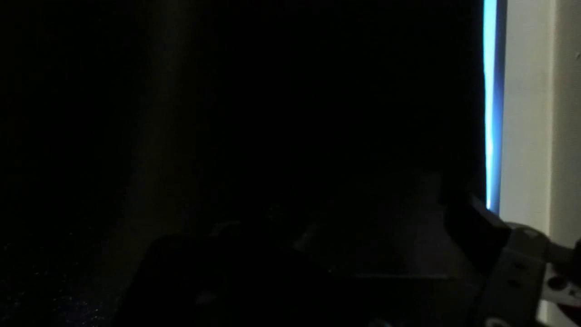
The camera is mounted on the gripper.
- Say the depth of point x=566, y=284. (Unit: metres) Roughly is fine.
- 0.11 m.
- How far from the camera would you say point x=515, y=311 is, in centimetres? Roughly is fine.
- 7 cm.
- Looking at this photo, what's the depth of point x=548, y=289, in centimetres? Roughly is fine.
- 11 cm.
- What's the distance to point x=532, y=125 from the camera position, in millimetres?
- 227 mm.
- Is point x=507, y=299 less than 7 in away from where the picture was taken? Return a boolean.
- True
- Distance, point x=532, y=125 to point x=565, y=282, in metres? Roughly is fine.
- 0.15 m.
